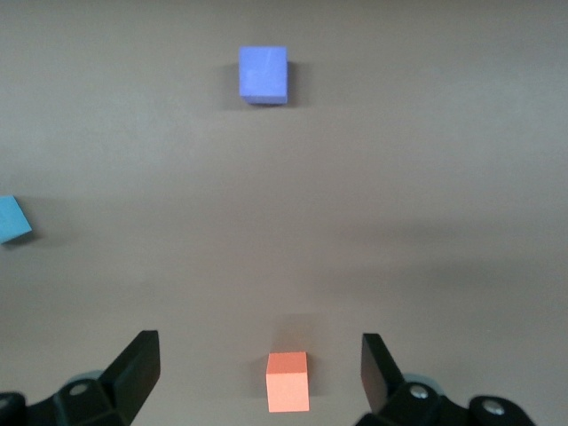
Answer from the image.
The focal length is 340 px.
On which side, left or right, of the fingers is the blue block at (263,64)?
A: right B: left
B

left or right of the gripper, the orange block at (287,370)?
A: right B: left
A

How far forward along the tool axis does the blue block at (263,64) sit relative to the gripper's fingertips?
A: 11.6 inches B: 4.4 inches C: 2.7 inches D: 7.2 inches
A

